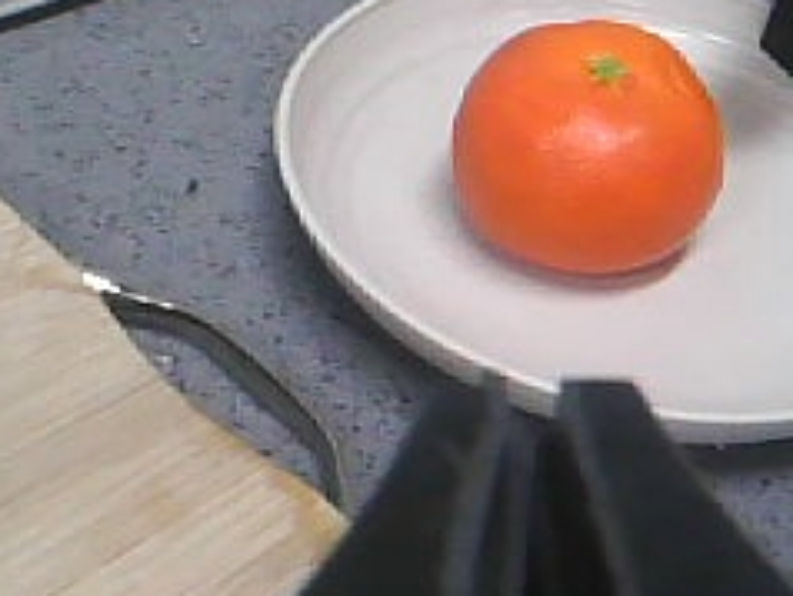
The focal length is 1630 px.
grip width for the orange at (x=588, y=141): 2.9 in
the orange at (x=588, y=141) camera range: 16.2 in
